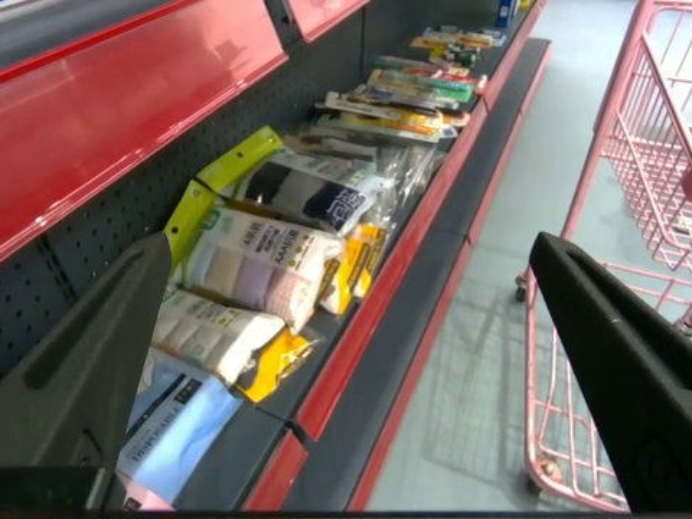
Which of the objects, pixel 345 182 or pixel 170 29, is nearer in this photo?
pixel 170 29

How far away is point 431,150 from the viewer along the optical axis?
0.843m

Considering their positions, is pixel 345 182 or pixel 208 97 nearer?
pixel 208 97

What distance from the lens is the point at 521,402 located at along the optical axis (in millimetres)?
1103

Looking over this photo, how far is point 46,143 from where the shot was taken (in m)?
0.133

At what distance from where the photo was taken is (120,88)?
0.502ft

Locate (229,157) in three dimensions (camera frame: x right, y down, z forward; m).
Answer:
(-0.172, -0.150, 0.703)

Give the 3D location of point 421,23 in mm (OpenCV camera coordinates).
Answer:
(220, -688, 1418)

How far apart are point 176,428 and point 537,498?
2.651 ft

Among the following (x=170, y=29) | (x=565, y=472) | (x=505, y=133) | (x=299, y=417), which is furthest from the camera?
(x=505, y=133)

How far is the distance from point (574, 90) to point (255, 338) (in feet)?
7.314

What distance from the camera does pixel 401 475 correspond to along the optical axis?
0.964 metres

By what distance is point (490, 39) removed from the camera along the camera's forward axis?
130.3cm

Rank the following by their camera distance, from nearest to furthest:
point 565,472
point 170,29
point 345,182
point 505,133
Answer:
point 170,29
point 345,182
point 565,472
point 505,133

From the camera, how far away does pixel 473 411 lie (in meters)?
1.078

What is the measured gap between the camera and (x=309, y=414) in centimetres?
52.0

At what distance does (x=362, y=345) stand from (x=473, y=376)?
619 mm

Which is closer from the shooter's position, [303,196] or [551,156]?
[303,196]

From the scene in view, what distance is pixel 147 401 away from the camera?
462mm

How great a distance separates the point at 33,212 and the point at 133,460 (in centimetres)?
36.0

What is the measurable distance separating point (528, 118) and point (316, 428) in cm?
185.1

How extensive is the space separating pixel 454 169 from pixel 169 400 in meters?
0.651

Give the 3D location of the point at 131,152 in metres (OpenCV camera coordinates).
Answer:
(-0.071, -0.036, 0.156)
